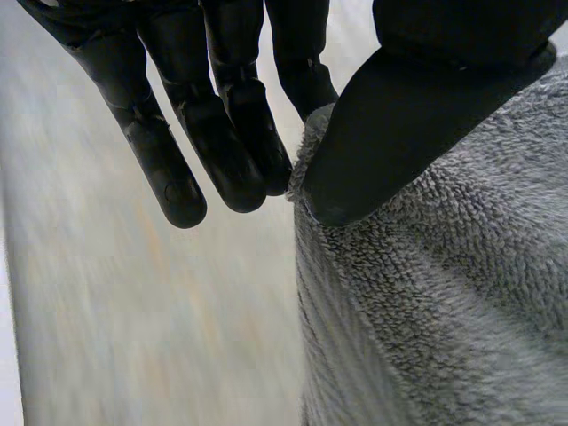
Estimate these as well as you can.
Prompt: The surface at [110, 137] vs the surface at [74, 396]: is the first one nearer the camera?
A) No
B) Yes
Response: A)

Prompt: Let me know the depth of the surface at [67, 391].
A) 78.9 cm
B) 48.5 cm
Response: B)

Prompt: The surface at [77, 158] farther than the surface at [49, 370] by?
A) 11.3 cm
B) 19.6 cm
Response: A)

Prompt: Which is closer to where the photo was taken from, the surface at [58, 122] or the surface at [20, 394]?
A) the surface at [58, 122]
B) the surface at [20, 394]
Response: B)

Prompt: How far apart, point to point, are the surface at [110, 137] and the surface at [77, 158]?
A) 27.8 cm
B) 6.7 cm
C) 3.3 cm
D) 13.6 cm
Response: B)

